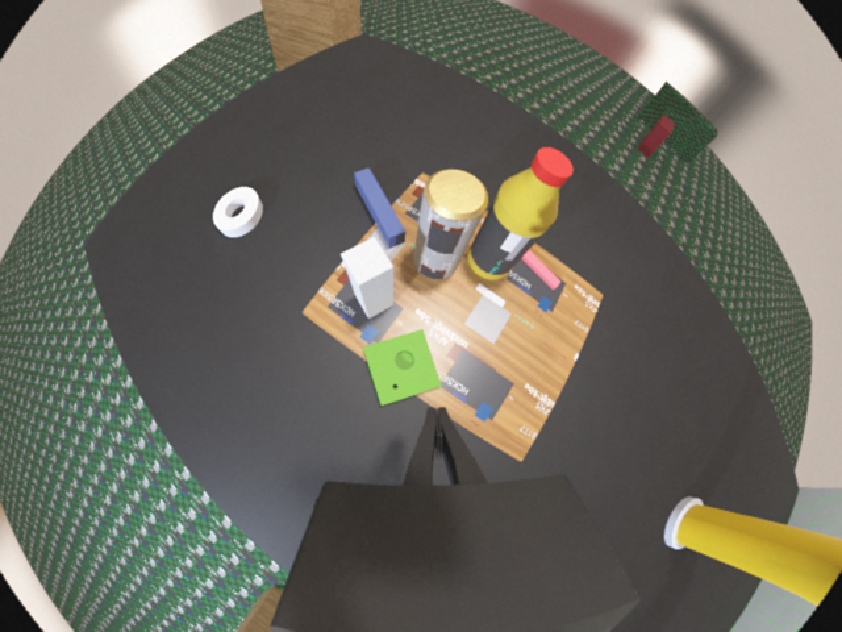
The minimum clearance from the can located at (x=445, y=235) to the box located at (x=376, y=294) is 4.5 cm.
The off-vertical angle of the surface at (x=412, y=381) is 90 deg.
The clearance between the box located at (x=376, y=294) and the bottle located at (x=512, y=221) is 10.4 cm.
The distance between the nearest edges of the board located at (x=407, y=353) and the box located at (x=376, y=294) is 3.0 cm.
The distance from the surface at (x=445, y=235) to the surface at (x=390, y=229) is 10.4 cm.
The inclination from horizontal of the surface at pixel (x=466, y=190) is 0 deg.
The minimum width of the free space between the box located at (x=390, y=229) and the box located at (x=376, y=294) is 4.4 cm.
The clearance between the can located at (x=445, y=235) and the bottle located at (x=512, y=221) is 1.3 cm.
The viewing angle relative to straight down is 15 deg.
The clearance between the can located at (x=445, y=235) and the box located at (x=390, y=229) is 1.6 cm.
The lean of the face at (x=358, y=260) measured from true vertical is 90 deg.
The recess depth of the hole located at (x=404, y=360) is 0.6 cm.
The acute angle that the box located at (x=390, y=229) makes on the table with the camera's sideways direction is 63 deg.
